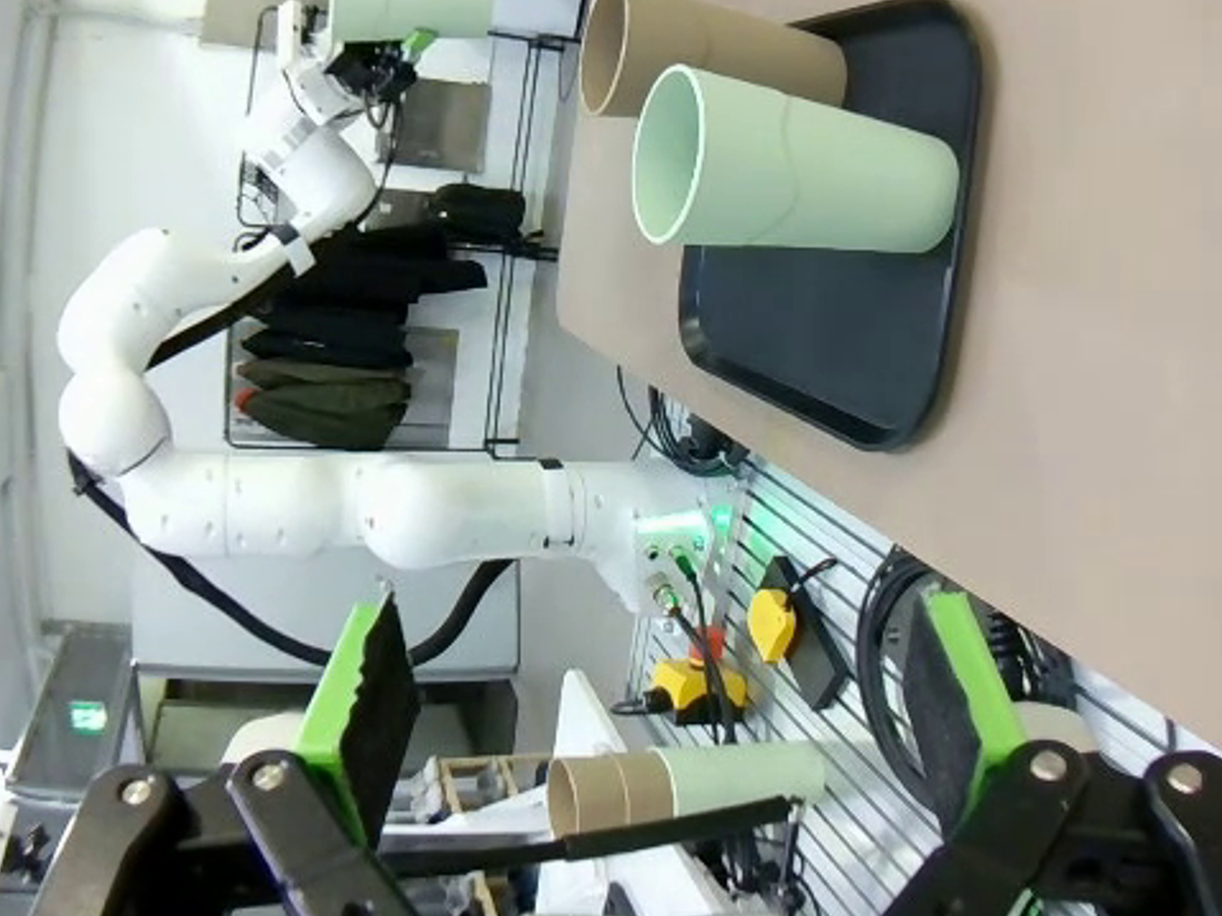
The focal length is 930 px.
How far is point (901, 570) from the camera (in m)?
0.699
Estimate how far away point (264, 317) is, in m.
3.749
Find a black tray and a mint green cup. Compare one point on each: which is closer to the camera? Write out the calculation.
Black tray: pixel (825, 332), depth ≈ 59.4 cm
Mint green cup: pixel (741, 164), depth ≈ 41.0 cm
Depths: 41.0 < 59.4
Closer: mint green cup
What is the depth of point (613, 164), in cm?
98.6
